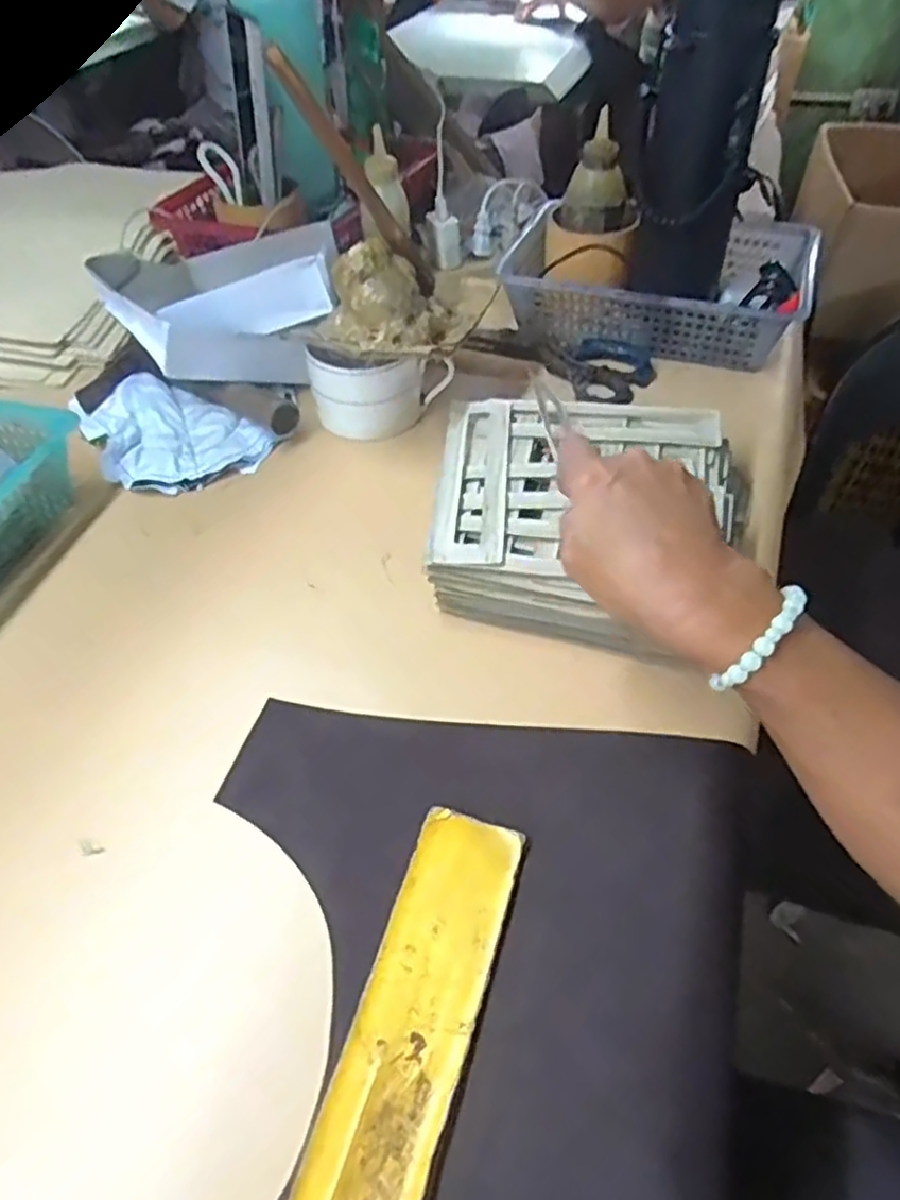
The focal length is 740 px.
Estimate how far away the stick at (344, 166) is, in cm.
46.1
